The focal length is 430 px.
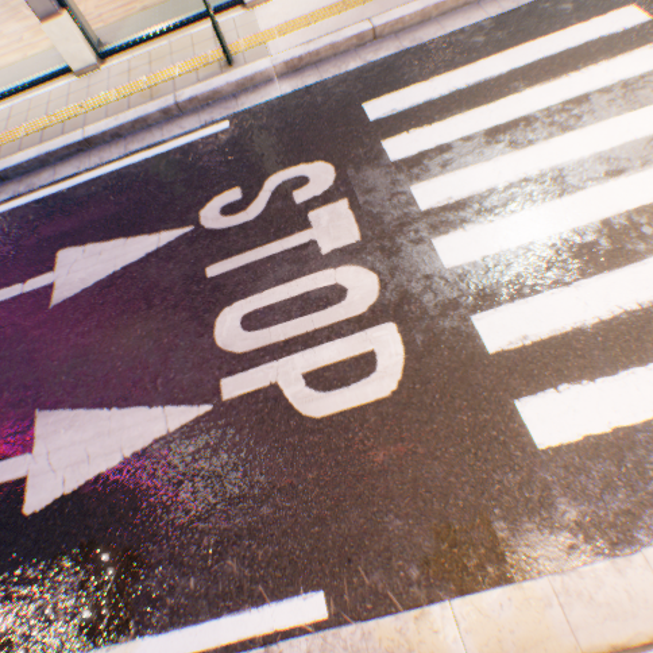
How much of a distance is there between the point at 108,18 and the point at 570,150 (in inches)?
313

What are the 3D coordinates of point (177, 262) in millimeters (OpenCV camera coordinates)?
(-1594, -693, 4460)

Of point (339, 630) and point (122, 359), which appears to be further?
point (122, 359)

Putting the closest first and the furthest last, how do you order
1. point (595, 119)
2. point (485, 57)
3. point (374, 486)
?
point (374, 486)
point (595, 119)
point (485, 57)

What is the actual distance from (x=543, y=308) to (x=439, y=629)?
2.30 meters

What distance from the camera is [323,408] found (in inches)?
137

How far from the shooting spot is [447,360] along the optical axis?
3.44 metres

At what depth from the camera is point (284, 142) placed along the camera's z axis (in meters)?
4.95

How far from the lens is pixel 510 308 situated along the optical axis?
3525 mm

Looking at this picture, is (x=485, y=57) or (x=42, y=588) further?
(x=485, y=57)

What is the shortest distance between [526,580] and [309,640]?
53.7 inches

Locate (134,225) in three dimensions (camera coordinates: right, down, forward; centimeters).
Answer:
(-226, -119, 485)

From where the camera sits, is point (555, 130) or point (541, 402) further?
point (555, 130)

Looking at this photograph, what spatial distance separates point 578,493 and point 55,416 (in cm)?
421

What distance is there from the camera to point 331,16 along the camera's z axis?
557cm

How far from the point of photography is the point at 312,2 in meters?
5.85

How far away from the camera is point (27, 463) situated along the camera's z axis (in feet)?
12.4

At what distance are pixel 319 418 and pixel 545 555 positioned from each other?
1.65 metres

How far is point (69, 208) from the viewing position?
5243 millimetres

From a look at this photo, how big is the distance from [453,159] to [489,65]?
4.96ft

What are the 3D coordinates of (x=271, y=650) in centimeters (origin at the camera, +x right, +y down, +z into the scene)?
(-35, 200, 286)

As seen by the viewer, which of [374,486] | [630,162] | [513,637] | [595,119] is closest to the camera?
[513,637]

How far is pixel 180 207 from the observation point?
15.8 ft
